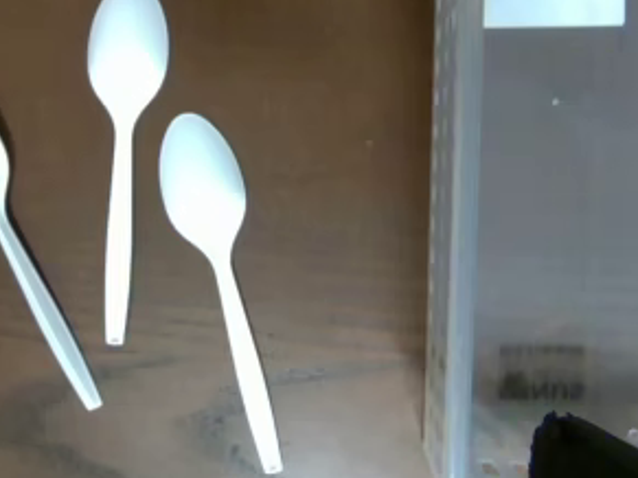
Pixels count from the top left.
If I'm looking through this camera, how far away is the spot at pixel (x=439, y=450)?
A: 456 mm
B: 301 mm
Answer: B
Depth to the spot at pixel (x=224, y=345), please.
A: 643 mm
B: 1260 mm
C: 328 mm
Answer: C
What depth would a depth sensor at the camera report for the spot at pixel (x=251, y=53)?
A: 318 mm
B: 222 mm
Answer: A
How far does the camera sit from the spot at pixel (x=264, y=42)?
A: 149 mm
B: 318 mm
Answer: B
